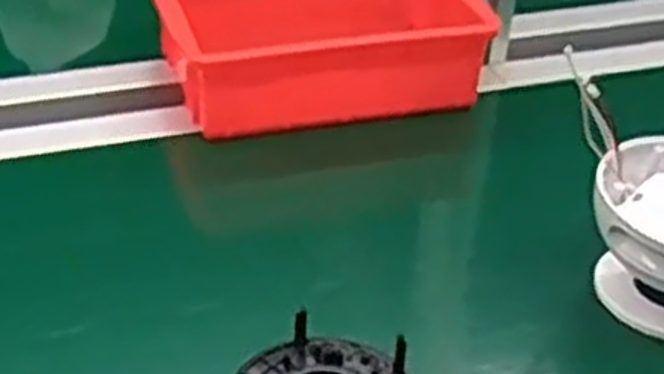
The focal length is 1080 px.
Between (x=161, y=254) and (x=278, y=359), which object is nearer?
(x=278, y=359)

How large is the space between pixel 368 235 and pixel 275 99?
176 mm

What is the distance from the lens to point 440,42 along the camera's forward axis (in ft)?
2.607

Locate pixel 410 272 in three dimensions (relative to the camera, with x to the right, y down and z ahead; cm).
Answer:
(6.8, 7.4, 93.5)

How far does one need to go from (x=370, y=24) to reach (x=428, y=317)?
0.254 m

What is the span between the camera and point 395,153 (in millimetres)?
863

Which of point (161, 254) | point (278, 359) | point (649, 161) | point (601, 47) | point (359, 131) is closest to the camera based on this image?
point (278, 359)

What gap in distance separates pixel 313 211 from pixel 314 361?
281 mm

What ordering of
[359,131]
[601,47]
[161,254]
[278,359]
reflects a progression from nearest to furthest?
[278,359] < [161,254] < [359,131] < [601,47]

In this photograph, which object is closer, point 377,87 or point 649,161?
point 649,161

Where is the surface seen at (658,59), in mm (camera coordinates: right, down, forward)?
(319, -125, 1079)

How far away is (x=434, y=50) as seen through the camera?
31.39 inches

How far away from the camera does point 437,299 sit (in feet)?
2.989

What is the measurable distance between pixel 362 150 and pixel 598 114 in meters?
0.248

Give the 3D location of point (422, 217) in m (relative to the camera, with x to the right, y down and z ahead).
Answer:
(0.076, 0.025, 0.911)

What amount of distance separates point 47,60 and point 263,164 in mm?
420

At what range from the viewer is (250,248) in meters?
0.835

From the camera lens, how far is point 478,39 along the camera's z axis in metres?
0.809

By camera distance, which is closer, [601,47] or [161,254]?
[161,254]

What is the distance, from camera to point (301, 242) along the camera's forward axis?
869 millimetres

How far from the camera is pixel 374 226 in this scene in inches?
35.47

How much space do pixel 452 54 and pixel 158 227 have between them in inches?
9.95

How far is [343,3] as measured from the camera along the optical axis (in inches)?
36.09
